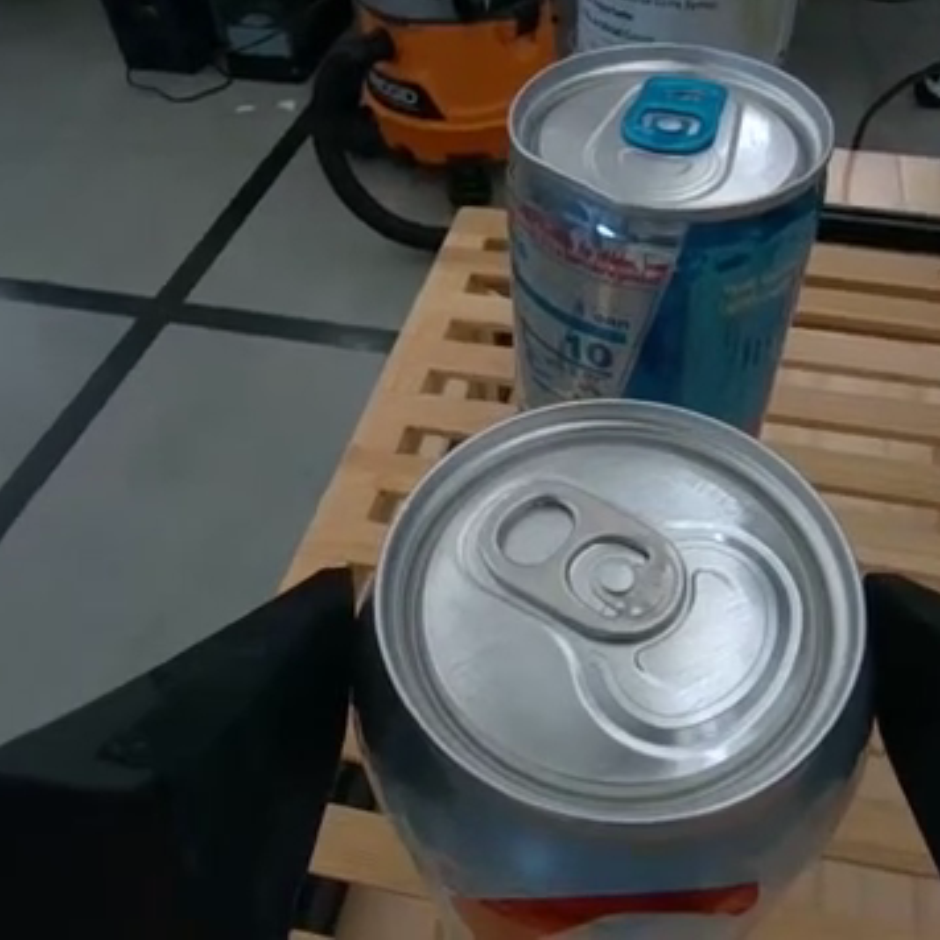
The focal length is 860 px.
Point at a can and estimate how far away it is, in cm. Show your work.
Position in the image: (613, 703)
Opposite edges: (360, 670), (867, 670)
Span in the image = 867 - 360 = 507 px
True span ≈ 5.5 cm
Depth = focal length * true span / span in the image = 860 * 5.5 / 507 = 9.3 cm
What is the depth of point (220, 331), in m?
1.885
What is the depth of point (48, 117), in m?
2.512
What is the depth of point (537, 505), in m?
0.105
